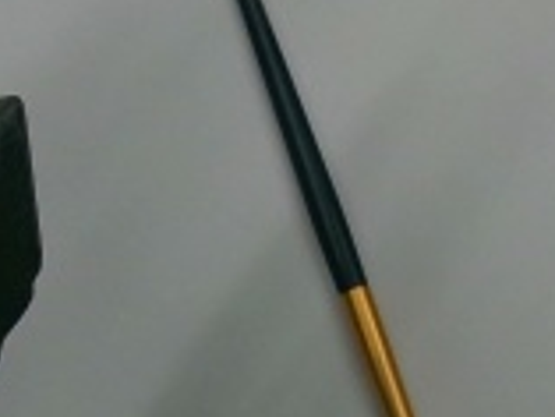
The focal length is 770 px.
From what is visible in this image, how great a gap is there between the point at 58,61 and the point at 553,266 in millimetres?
137

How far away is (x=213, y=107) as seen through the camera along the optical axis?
0.199 metres

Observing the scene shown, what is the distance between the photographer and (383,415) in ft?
0.598

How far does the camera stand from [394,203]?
195 millimetres

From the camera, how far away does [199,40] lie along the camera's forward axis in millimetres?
203

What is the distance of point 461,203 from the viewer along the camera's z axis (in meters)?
0.197

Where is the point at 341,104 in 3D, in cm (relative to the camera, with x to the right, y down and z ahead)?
(1.7, -2.8, 20.1)

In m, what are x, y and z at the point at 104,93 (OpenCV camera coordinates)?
(-0.045, -0.030, 0.198)

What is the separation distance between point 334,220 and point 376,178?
0.67 inches

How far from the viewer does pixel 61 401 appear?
0.178m

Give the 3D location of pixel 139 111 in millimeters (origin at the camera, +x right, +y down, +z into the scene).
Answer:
(-35, -25, 197)

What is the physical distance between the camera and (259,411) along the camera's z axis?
0.592 feet

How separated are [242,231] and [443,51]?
7.4 cm

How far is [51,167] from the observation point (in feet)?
0.630

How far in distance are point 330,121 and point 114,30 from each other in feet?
0.204

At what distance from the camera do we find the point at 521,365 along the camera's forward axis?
0.187 meters

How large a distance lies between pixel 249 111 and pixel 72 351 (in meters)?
0.074

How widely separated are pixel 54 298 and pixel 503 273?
4.33 inches
